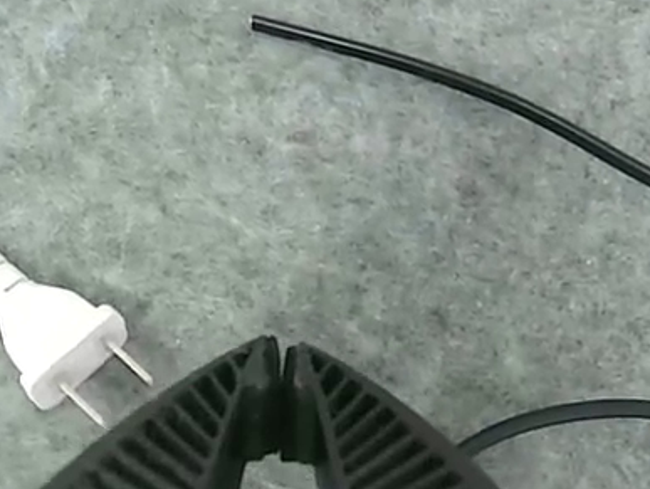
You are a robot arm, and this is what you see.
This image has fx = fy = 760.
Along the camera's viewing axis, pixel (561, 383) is 182 mm out.
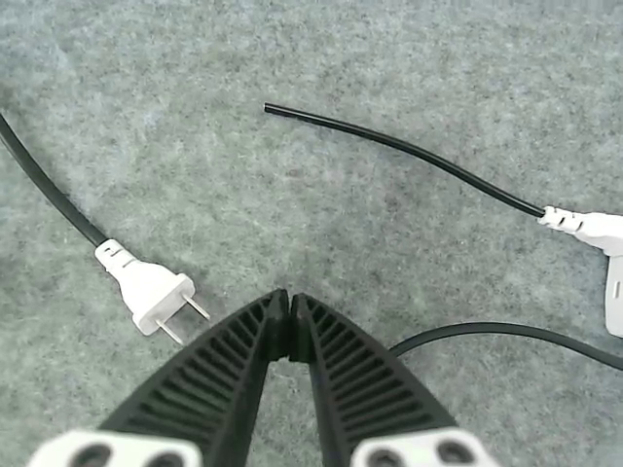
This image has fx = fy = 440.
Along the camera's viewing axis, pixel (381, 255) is 186 mm out.
